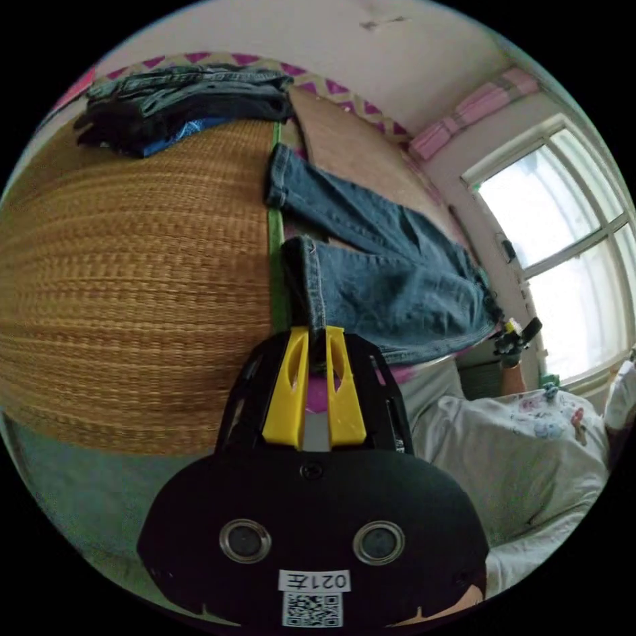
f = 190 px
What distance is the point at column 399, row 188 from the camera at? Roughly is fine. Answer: 0.59 m
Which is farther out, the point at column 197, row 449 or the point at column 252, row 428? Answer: the point at column 197, row 449
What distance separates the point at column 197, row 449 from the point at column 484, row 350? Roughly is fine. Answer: 1.73 m
